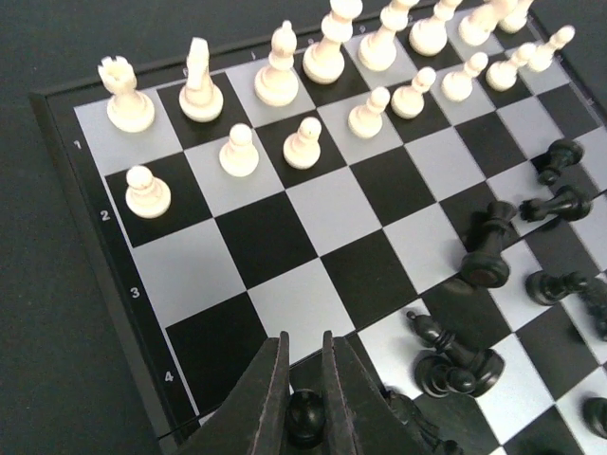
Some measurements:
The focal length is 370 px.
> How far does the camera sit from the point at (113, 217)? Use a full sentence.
The point at (113, 217) appears at a camera distance of 13.8 centimetres.
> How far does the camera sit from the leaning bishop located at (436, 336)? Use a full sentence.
The leaning bishop located at (436, 336) appears at a camera distance of 14.1 centimetres.
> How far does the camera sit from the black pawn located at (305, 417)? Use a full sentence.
The black pawn located at (305, 417) appears at a camera distance of 8.4 centimetres.
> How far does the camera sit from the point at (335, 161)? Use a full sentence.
The point at (335, 161) appears at a camera distance of 16.5 centimetres.
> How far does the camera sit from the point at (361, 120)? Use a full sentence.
The point at (361, 120) appears at a camera distance of 16.7 centimetres.
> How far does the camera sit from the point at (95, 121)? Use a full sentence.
The point at (95, 121) appears at a camera distance of 14.8 centimetres.
